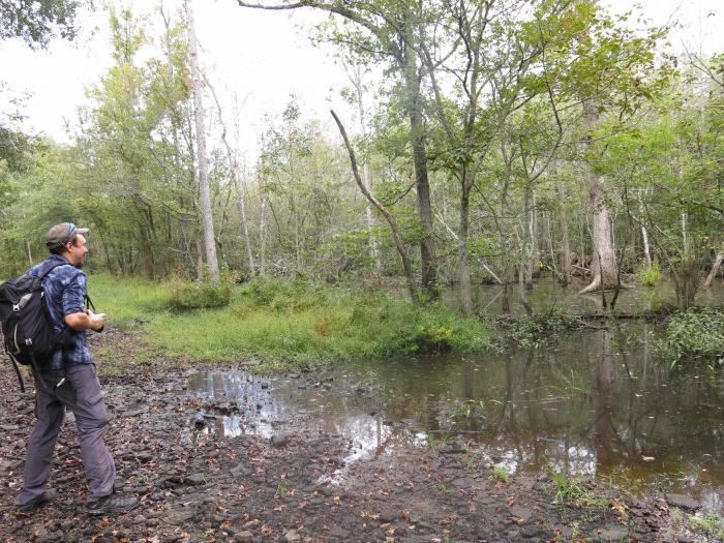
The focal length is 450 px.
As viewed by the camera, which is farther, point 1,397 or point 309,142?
point 309,142

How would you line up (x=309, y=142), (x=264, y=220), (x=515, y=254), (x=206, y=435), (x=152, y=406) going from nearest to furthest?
(x=206, y=435)
(x=152, y=406)
(x=515, y=254)
(x=309, y=142)
(x=264, y=220)

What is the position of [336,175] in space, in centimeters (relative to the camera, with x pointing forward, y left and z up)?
(2247, 125, 476)

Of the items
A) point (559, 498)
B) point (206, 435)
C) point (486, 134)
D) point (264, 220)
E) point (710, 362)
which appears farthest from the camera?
point (264, 220)

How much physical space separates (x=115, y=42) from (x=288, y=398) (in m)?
20.9

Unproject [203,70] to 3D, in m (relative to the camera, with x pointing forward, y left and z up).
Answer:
(22.25, 7.77, 9.82)

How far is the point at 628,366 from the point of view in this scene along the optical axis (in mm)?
7598

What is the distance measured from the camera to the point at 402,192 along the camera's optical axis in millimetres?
10984

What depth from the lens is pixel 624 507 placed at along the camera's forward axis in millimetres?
3268

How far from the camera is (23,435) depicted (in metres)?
4.56

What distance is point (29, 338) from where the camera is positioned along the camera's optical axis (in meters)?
3.08

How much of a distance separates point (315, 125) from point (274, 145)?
6.77 meters

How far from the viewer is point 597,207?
10875 mm

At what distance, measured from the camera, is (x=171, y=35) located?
1950 cm

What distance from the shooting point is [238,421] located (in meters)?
5.36

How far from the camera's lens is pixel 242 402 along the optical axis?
6105 mm

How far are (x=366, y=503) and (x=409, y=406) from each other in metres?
2.66

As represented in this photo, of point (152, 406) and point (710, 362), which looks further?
point (710, 362)

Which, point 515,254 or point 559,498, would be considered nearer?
point 559,498

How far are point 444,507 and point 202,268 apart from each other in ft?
46.2

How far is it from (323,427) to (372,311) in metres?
4.48

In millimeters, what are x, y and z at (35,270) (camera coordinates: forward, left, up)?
(3209, 2304, 7)

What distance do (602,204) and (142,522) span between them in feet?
37.0
